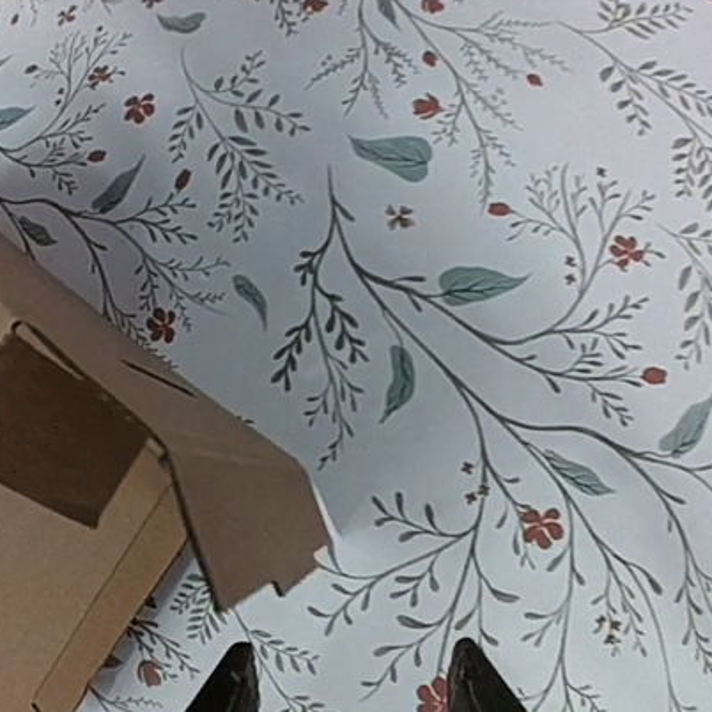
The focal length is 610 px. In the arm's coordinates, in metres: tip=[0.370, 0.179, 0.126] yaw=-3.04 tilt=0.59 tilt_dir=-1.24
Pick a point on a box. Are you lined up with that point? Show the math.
Box: at (13, 464)
Going straight down, the gripper lands at: (400, 550)
Gap right in the image ~ -0.069 m
Gap up in the image ~ 0.034 m
Image right, in the arm's axes = (cos(yaw), sin(yaw)) = (cos(-3.04), sin(-3.04)) = (-0.995, -0.101)
Image up, in the arm's axes = (-sin(yaw), cos(yaw)) = (0.101, -0.995)
Move = gap right * image right + gap up * image up = -0.069 * (-0.995, -0.101) + 0.034 * (0.101, -0.995) = (0.072, -0.027) m
New position = tip + move = (0.370, 0.179) + (0.072, -0.027) = (0.442, 0.152) m
Length of the move = sqrt(0.072**2 + (-0.027)**2) = 0.077 m
Lined up (within 0.02 m)? 0.077 >= 0.02, so no
